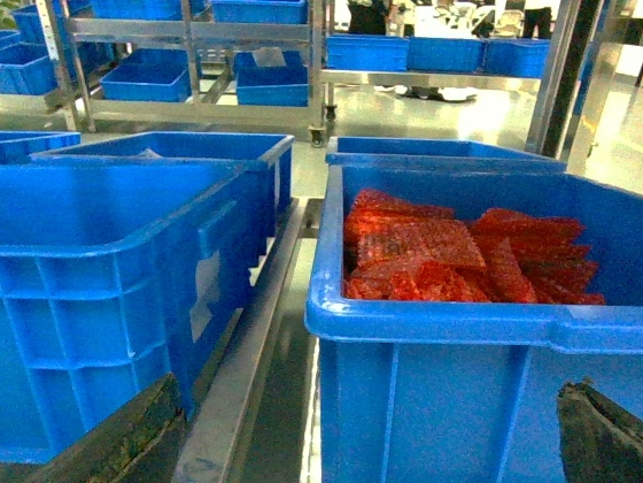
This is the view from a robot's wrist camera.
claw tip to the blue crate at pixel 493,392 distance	6 inches
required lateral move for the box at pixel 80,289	left
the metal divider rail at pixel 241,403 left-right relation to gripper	left
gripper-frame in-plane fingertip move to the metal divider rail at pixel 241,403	3 inches left / 8 inches down
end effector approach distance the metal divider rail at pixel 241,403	8 inches
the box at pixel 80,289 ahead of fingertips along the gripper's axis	6 inches
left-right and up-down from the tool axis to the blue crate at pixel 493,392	3 inches right / 4 inches down
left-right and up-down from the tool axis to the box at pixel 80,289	6 inches left / 3 inches down
